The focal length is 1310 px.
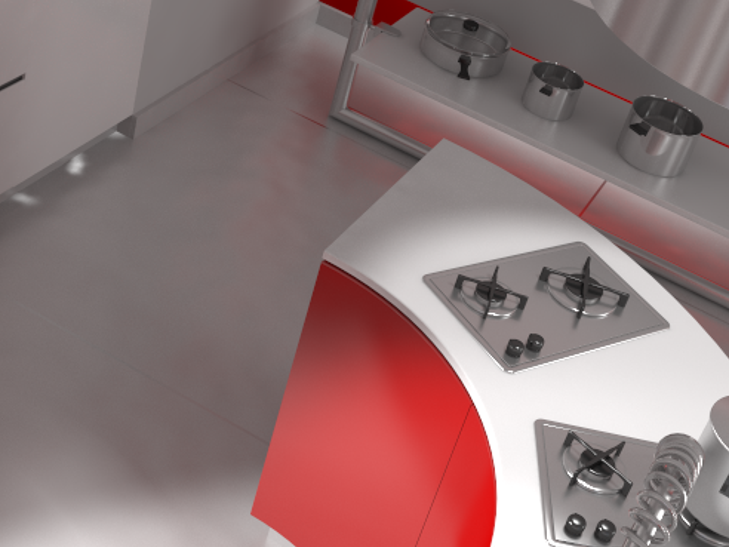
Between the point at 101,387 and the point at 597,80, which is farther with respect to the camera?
the point at 597,80

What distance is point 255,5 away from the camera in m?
4.79

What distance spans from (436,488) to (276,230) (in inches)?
68.8

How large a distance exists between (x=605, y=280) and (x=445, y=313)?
0.42 m

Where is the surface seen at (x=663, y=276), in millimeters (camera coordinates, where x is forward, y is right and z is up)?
(4475, 1020, -9)

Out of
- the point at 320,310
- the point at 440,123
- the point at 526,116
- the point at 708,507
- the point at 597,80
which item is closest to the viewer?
the point at 708,507

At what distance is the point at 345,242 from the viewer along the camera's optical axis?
2.68 meters

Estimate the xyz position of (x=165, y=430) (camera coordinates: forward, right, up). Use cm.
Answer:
(338, -51, -40)

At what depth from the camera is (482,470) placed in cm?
236

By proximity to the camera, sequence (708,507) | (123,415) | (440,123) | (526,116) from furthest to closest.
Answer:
(440,123) → (526,116) → (123,415) → (708,507)

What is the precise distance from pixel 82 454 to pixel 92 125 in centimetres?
126

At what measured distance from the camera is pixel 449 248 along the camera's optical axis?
2752 millimetres

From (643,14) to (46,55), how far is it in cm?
226

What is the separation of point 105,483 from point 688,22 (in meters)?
1.96

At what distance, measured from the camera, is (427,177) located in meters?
2.95

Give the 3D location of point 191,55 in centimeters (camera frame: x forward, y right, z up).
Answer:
(452, -60, 75)

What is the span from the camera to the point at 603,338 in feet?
8.61

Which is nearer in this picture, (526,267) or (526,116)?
(526,267)

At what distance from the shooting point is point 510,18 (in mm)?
4656

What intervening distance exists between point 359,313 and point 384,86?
2.56 m

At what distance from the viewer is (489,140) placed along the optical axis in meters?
4.96

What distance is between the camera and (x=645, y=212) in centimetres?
481

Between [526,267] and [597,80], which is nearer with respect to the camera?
[526,267]
